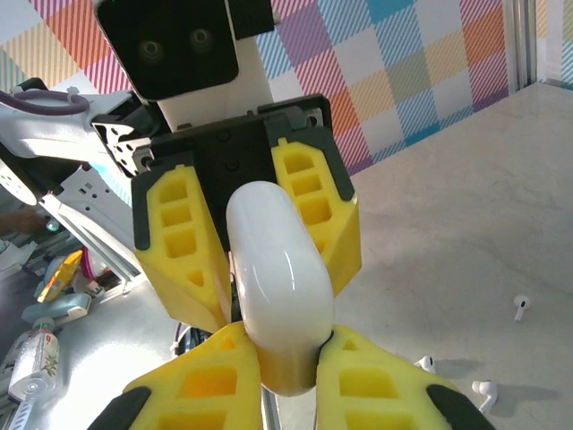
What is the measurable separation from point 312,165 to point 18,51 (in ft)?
2.282

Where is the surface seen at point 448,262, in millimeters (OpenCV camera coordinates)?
(240, 66, 505)

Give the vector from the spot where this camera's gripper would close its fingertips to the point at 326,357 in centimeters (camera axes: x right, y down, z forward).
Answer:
(0.8, -0.5, -1.9)

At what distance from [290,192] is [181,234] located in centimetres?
4.1

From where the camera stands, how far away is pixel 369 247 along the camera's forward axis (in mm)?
592

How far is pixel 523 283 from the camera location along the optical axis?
0.434m

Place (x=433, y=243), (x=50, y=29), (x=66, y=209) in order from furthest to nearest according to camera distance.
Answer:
(x=50, y=29) > (x=433, y=243) > (x=66, y=209)

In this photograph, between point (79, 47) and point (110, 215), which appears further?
point (79, 47)

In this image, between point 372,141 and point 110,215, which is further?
point 372,141

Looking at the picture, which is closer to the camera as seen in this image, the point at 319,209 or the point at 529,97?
the point at 319,209

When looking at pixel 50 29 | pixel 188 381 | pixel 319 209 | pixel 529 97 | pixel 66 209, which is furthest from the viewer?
pixel 529 97

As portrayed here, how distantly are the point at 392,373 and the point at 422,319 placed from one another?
435 mm

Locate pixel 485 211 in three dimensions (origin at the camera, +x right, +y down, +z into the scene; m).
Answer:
(0.316, -0.007, 0.543)

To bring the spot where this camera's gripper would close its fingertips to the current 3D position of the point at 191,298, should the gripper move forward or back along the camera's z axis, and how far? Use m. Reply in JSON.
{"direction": "forward", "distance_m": 0.018}

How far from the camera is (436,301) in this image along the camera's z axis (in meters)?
0.467

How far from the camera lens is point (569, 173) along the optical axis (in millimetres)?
528

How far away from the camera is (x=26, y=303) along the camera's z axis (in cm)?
89.1

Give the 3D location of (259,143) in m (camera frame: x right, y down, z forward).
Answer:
(-0.011, -0.033, 0.163)

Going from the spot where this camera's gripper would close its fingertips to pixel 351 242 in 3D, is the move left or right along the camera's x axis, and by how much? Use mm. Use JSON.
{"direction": "right", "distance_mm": 22}

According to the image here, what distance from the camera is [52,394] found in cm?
66.4

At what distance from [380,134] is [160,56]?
0.741 m

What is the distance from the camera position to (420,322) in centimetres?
45.4

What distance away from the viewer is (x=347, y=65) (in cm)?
71.0

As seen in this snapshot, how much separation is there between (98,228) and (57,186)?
0.067m

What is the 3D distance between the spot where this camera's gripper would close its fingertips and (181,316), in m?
0.047

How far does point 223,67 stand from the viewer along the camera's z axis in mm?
138

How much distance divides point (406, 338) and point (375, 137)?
49.6 cm
